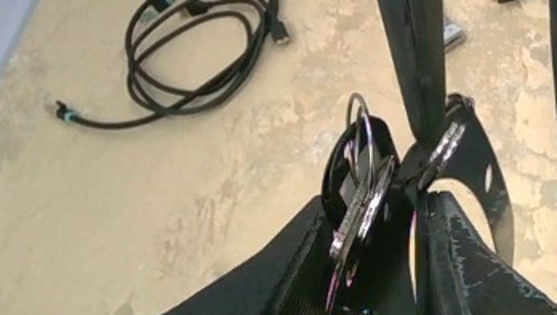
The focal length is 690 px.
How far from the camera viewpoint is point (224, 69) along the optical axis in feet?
2.217

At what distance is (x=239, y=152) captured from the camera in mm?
635

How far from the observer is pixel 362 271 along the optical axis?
5.02 inches

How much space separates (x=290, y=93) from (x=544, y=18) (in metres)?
0.239

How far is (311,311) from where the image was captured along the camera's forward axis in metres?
0.110

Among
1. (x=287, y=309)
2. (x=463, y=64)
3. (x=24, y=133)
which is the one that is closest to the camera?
(x=287, y=309)

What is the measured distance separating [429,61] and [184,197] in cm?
52.2

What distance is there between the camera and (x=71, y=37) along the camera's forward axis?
831 millimetres

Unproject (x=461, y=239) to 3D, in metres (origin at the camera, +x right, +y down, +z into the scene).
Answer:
(0.030, 0.013, 0.111)

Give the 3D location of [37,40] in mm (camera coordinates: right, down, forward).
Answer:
(-272, -138, 858)

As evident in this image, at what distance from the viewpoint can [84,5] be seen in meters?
0.854

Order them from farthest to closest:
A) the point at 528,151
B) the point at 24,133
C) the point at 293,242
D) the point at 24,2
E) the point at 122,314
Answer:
the point at 24,2 → the point at 24,133 → the point at 122,314 → the point at 528,151 → the point at 293,242

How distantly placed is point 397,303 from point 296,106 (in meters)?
0.511

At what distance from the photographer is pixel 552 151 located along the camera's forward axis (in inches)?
19.51

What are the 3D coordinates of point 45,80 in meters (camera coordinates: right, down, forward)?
(-0.248, -0.087, 0.813)

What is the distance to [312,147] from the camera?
0.600 m

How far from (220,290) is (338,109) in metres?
0.518

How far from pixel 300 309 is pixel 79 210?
2.026 ft

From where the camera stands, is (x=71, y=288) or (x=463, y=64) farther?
(x=71, y=288)

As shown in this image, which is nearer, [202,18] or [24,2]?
[202,18]

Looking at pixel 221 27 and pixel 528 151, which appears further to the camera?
pixel 221 27

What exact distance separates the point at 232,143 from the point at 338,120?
10.3 cm

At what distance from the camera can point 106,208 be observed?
2.212 ft
